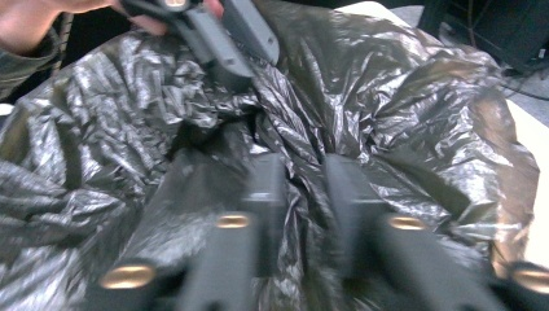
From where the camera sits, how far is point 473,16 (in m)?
1.34

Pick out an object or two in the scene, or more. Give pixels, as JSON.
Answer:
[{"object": "bag", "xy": [408, 103]}]

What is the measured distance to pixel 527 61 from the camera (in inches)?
51.55

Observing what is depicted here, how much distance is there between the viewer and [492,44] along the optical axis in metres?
1.36

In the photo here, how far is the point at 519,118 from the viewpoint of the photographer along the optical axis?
373 mm

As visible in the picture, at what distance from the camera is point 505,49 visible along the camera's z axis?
52.54 inches

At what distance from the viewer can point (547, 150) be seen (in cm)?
34.2

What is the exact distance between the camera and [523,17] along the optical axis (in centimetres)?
121.8
